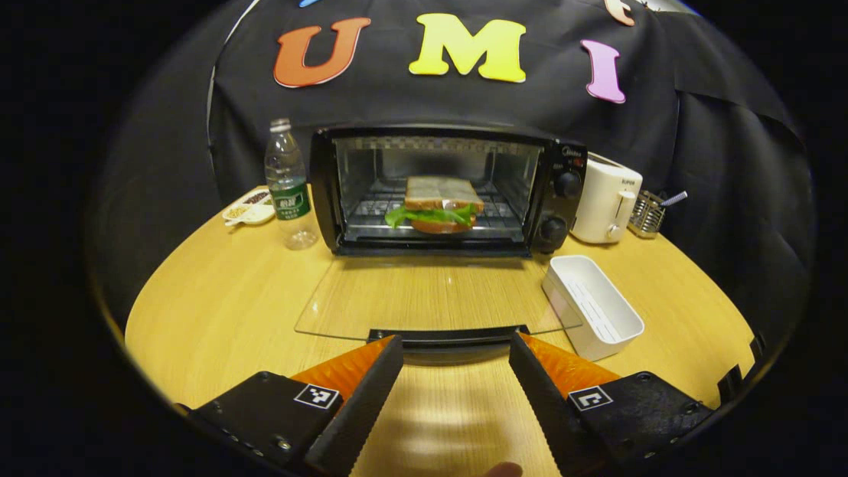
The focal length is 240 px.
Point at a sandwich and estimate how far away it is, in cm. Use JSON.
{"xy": [442, 206], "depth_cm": 29.2}
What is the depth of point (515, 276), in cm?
31.5
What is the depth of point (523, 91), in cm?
56.3
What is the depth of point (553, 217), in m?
0.294
